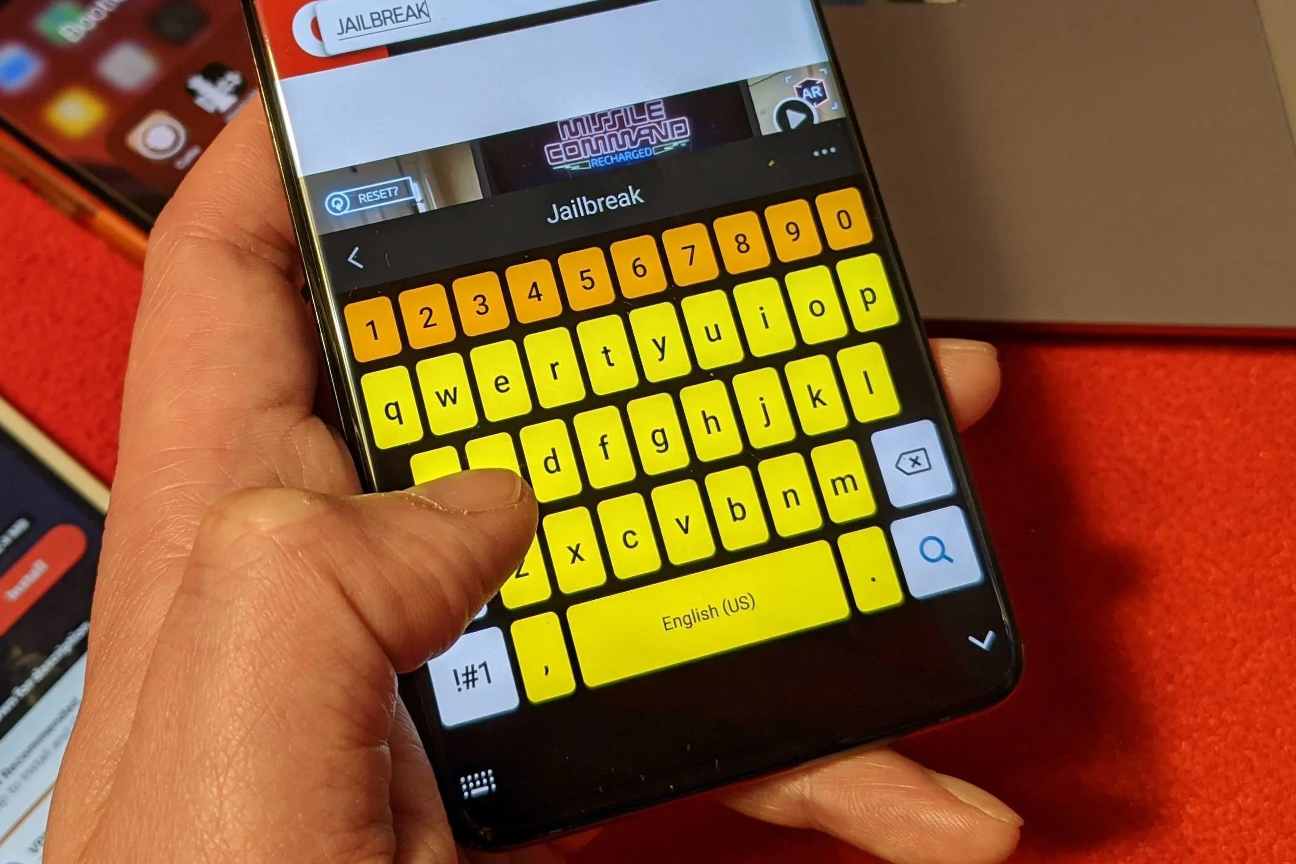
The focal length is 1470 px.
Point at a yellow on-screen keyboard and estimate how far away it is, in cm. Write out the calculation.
Location: (658, 437)
Opposite edges: (381, 476), (890, 387)
Apparent size = sqrt((890 - 381)^2 + (476 - 387)^2) = 517 px
Actual size ≈ 6.3 cm
Depth = focal length * actual size / apparent size = 1470 * 6.3 / 517 = 17.9 cm
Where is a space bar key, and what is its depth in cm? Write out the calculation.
Location: (708, 612)
Opposite edges: (575, 649), (840, 579)
Apparent size = sqrt((840 - 575)^2 + (649 - 579)^2) = 274 px
Actual size ≈ 3.3 cm
Depth = focal length * actual size / apparent size = 1470 * 3.3 / 274 = 17.7 cm
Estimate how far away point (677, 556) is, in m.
0.177
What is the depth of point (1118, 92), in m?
0.215
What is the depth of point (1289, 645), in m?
0.202
